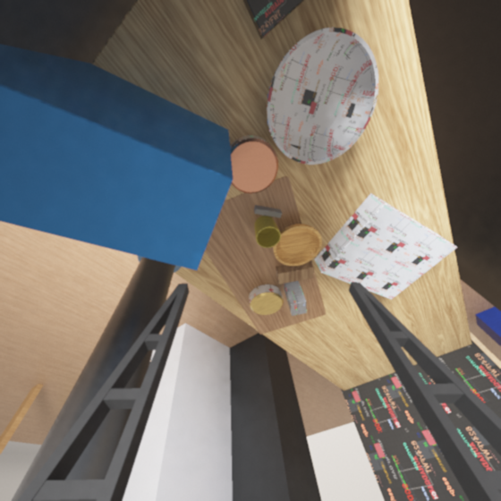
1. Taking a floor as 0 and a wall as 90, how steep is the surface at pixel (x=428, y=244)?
about 0 deg
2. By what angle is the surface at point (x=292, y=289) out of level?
about 90 deg
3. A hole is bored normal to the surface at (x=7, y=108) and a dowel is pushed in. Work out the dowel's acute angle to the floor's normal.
about 0 deg
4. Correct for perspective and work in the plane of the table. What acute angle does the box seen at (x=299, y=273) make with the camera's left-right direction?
about 9 deg
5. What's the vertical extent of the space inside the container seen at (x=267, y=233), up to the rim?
about 2 in
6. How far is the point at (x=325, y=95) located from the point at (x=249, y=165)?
about 6 in
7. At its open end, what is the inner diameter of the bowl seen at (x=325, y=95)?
about 6 in
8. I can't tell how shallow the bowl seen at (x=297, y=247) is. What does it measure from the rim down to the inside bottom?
about 1 in
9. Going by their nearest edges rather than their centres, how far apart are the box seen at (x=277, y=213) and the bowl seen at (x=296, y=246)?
about 1 in
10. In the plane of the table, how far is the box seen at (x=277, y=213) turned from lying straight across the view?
about 13 deg
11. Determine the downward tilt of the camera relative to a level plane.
about 53 deg
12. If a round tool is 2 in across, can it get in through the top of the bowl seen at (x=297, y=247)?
yes
